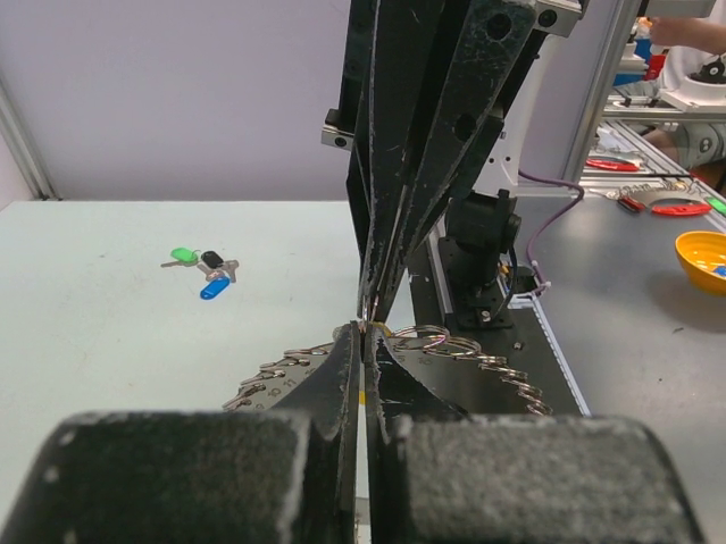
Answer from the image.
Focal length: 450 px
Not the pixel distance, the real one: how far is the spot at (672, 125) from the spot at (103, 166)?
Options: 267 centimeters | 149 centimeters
149 centimeters

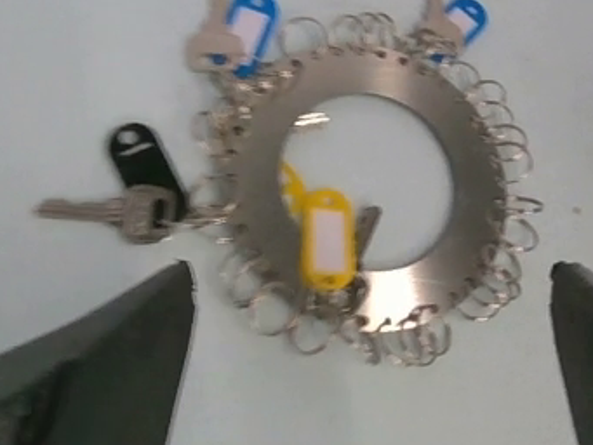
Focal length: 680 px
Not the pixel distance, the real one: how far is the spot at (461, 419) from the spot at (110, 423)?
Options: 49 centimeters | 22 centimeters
22 centimeters

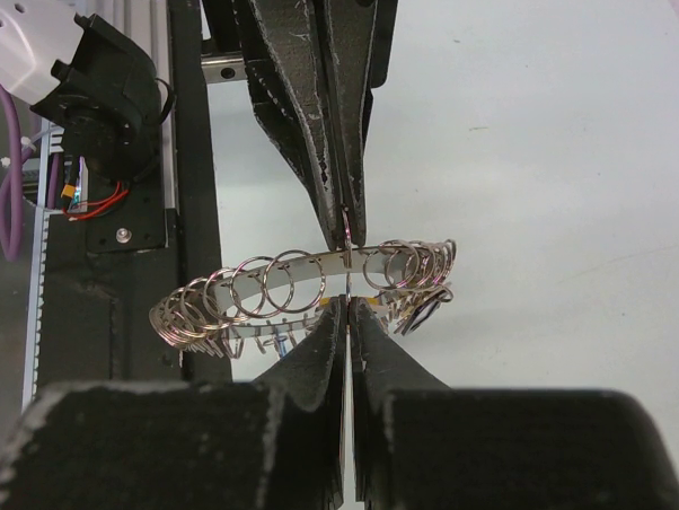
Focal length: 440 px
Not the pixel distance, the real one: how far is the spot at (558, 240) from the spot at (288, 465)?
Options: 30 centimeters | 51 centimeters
51 centimeters

